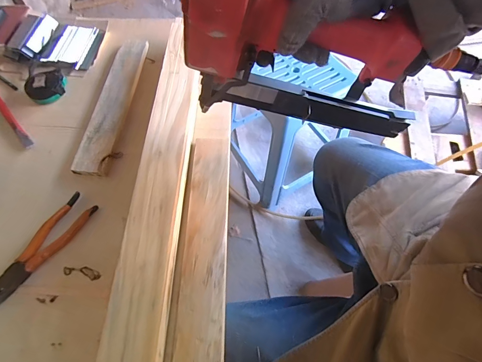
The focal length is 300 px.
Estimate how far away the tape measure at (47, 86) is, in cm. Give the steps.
Endpoints: (23, 86), (65, 86)
Actual size ≈ 8.4 cm
Size in the image = 65 - 23 = 42 px
Depth = focal length * actual size / size in the image = 300 * 8.4 / 42 = 60.0 cm
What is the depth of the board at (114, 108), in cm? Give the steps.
Endpoints: (138, 40), (86, 175)
Actual size ≈ 28.8 cm
Size in the image = sqrt((138 - 86)^2 + (175 - 40)^2) = 145 px
Depth = focal length * actual size / size in the image = 300 * 28.8 / 145 = 59.6 cm
